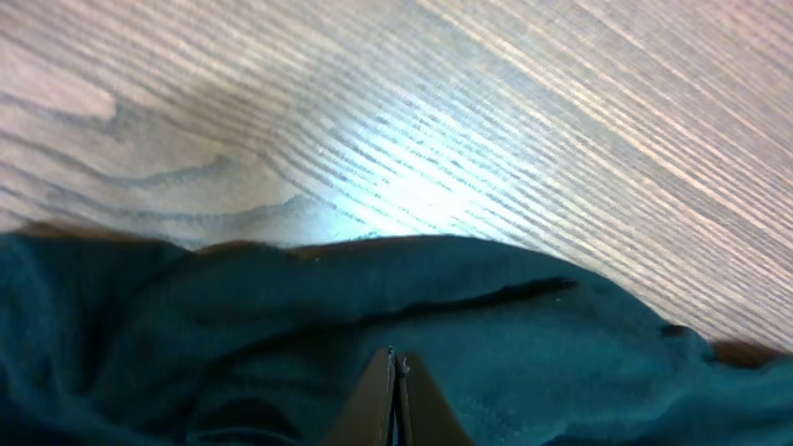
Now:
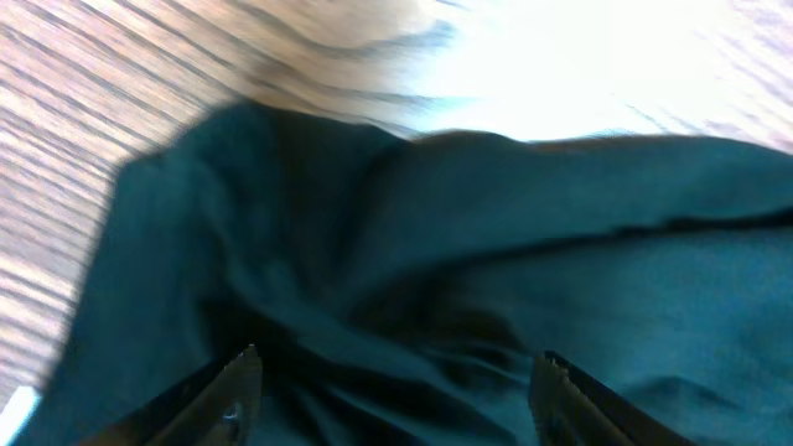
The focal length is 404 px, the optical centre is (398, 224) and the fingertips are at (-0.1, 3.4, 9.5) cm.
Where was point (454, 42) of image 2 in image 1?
[235, 172]
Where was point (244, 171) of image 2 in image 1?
[18, 290]
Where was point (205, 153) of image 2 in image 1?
out of view
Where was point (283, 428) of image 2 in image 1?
out of view
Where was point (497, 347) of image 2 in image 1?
[264, 431]
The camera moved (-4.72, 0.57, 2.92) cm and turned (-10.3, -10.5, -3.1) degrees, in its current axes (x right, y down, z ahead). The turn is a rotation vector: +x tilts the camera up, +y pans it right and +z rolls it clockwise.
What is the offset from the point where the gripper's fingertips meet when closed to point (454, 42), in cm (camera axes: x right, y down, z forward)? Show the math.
Same point in image 1: (235, 172)
Lens distortion: small
Without the rotation = (235, 172) rotated by (10.3, 10.5, 3.1) degrees = (316, 94)
Shift in x = 316 − 454 = -138 px
Pixels from centre = 316 − 398 = -82 px
Depth = (focal length × move right − pixels from centre × move ahead) / shift = (404 × (-4.72) − (-82) × 2.92) / (-138) = (-1906.88 − (-239.44)) / (-138) = -1667.44 / (-138) = 12.1 cm
Right of the camera = (x − centre x) × depth / focal length = (454 − 398) × 12.1 / 404 = 1.7 cm
Down from the camera = (y − centre y) × depth / focal length = (42 − 224) × 12.1 / 404 = -5.5 cm
From the fingertips = (right, down, depth) − fingertips = (1.7, -5.5, 12.1) − (-0.1, 3.4, 9.5) = (1.8, -8.9, 2.6) cm
Would the fingertips close on that exact spot? no
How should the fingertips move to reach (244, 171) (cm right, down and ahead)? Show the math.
Same point in image 1: (18, 290)
Lens distortion: small
Without the rotation = (18, 290) rotated by (10.3, 10.5, 3.1) degrees = (140, 197)
Shift in x = 140 − 244 = -104 px
Pixels from centre = 140 − 398 = -258 px
Depth = (focal length × move right − pixels from centre × move ahead) / shift = (404 × (-4.72) − (-258) × 2.92) / (-104) = (-1906.88 − (-753.36)) / (-104) = -1153.52 / (-104) = 11.1 cm
Right of the camera = (x − centre x) × depth / focal length = (244 − 398) × 11.1 / 404 = -4.2 cm
Down from the camera = (y − centre y) × depth / focal length = (171 − 224) × 11.1 / 404 = -1.5 cm
From the fingertips = (right, down, depth) − fingertips = (-4.2, -1.5, 11.1) − (-0.1, 3.4, 9.5) = (-4.1, -4.9, 1.6) cm
Would the fingertips close on that exact spot? no
